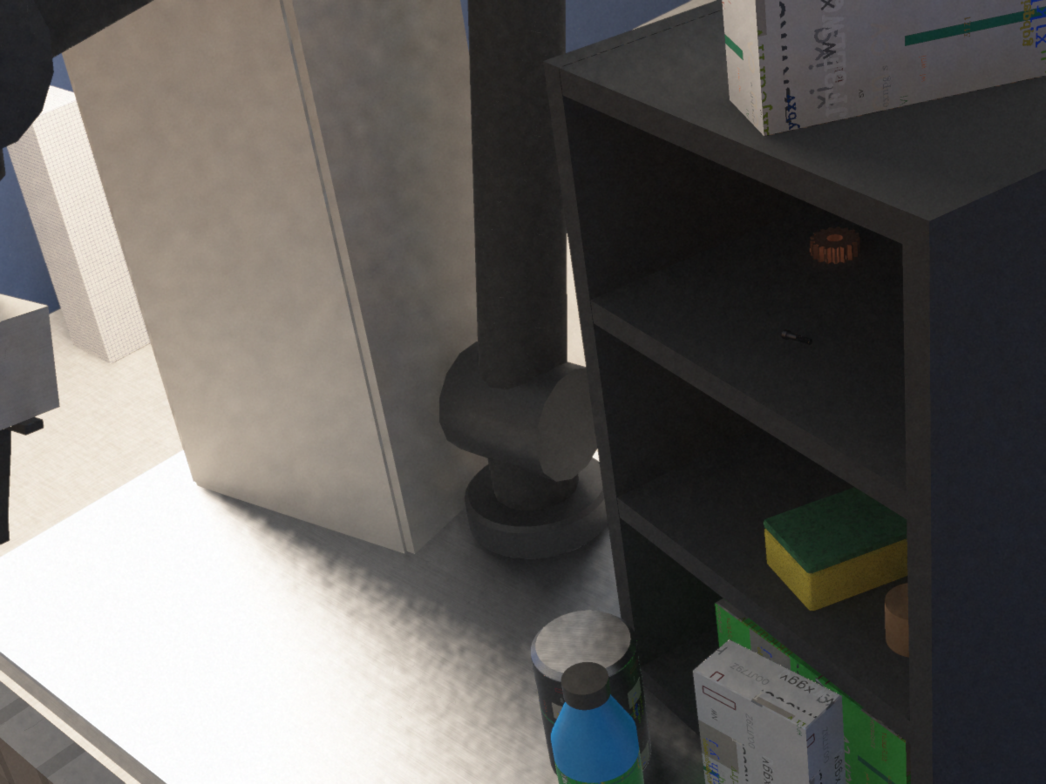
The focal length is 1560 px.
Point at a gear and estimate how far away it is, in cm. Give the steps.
Location: (835, 245)
Edge pixels: (810, 245), (859, 245)
Apparent span = 859 − 810 = 49 px
Real span ≈ 3.2 cm
Depth = focal length × real span ÷ apparent span = 1560 × 3.2 ÷ 49 = 101.9 cm
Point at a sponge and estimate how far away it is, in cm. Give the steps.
Location: (837, 547)
Edge pixels: (821, 499), (855, 594)
Apparent span = √((855 − 821)² + (594 − 499)²) = 101 px
Real span ≈ 6.5 cm
Depth = focal length × real span ÷ apparent span = 1560 × 6.5 ÷ 101 = 100.4 cm
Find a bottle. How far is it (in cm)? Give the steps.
Location: (594, 732)
Edge pixels: (552, 731), (633, 720)
Apparent span = √((633 − 552)² + (731 − 720)²) = 82 px
Real span ≈ 5.2 cm
Depth = focal length × real span ÷ apparent span = 1560 × 5.2 ÷ 82 = 98.9 cm
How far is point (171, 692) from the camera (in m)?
1.261
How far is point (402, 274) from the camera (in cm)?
128.1
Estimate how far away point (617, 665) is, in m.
1.053
